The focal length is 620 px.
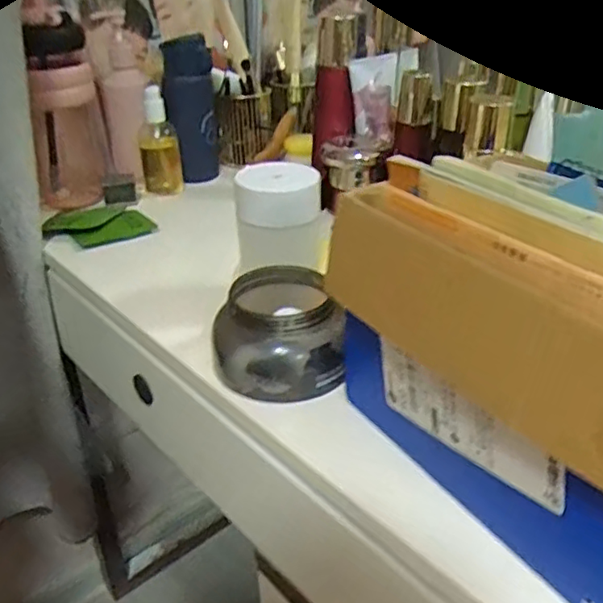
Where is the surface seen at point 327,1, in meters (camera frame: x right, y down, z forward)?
(0.040, -0.461, 0.954)

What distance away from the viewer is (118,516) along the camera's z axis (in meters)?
1.088

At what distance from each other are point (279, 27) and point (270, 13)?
2.2 centimetres

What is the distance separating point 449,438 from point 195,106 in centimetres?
57.7

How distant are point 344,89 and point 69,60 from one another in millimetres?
300

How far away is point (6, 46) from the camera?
1.799 ft

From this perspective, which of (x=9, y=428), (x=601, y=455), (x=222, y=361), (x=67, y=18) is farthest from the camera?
(x=9, y=428)

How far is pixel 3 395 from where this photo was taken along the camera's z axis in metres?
0.770

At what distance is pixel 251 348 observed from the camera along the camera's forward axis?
461 millimetres

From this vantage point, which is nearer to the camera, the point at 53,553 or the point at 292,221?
the point at 292,221

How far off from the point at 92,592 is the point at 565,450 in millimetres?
1046

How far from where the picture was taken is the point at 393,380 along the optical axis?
0.375 m

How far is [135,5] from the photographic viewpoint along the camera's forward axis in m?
0.742

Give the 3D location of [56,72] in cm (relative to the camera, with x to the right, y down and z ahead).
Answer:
(-25.5, -23.9, 64.7)

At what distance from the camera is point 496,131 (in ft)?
1.796

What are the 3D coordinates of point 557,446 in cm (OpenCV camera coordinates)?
(11.3, 6.4, 27.5)

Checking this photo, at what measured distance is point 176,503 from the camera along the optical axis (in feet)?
3.823

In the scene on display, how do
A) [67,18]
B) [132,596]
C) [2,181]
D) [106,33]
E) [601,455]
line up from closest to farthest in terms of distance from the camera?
[601,455] → [2,181] → [67,18] → [106,33] → [132,596]

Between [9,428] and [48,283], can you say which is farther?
[9,428]

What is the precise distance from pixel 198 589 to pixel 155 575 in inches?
3.64

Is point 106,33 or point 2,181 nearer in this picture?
point 2,181

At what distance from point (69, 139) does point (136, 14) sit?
171 millimetres

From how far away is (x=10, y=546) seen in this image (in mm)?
934
